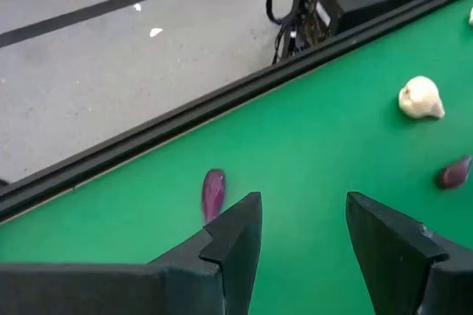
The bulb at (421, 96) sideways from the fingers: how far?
153 mm to the right
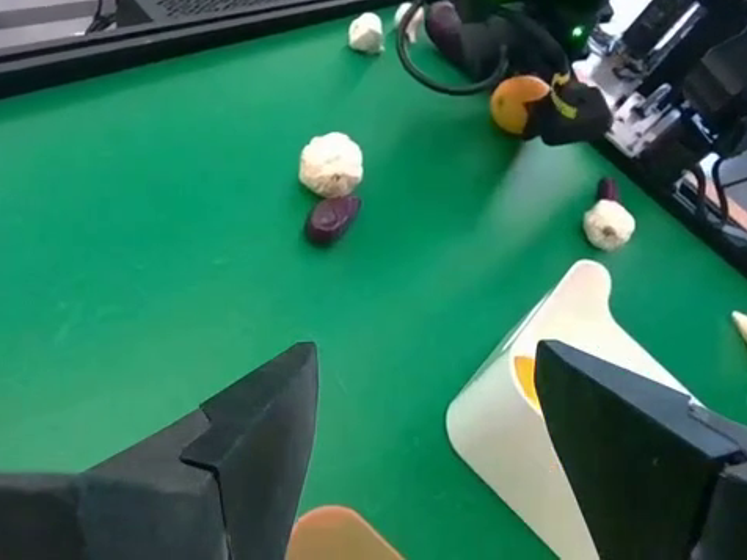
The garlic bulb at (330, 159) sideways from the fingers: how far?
44 mm to the left
